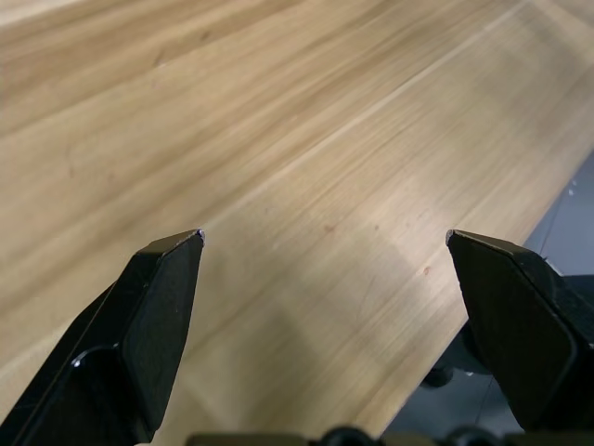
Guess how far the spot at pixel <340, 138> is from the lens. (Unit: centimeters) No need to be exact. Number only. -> 18
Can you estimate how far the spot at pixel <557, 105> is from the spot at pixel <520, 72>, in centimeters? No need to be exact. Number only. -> 3
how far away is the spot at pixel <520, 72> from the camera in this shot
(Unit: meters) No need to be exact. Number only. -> 0.23
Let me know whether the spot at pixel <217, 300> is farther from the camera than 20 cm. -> No.
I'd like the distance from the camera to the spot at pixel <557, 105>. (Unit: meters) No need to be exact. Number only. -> 0.22
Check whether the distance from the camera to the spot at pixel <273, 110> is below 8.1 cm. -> No.
